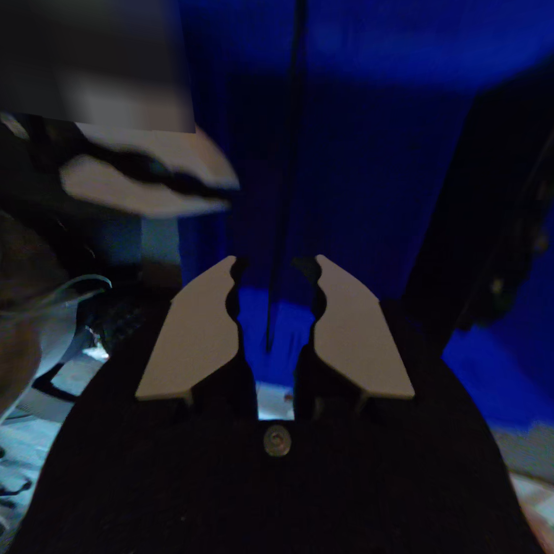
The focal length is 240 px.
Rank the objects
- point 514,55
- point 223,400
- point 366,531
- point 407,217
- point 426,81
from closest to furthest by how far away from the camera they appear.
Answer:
point 366,531 < point 223,400 < point 514,55 < point 426,81 < point 407,217

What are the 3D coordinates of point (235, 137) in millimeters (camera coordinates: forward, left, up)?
(193, 34, 114)

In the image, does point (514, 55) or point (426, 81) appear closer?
point (514, 55)

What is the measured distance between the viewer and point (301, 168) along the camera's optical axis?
0.643 ft

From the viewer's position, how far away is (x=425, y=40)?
0.122m

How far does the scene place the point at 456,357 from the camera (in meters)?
0.194

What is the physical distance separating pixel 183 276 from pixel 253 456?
7.42 inches

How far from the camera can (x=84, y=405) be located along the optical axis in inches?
2.33

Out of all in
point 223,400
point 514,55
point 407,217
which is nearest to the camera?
point 223,400

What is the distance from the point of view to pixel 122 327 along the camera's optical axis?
281 millimetres

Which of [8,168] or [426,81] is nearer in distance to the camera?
[8,168]

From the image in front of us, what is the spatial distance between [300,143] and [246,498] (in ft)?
0.679

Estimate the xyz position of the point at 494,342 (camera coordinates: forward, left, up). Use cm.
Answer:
(20.7, -19.0, -5.7)

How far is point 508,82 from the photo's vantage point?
0.136 meters

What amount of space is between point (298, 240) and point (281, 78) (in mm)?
123

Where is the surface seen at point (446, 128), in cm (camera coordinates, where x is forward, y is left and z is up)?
(17.1, -12.3, 10.8)

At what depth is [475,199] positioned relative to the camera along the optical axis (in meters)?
0.148

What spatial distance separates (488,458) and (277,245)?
197 millimetres

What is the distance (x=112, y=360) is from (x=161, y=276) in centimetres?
21.4

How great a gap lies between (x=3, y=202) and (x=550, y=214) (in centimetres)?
55.7

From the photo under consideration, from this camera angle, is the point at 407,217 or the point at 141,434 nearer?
the point at 141,434

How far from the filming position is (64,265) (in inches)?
13.98

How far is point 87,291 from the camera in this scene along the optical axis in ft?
1.188
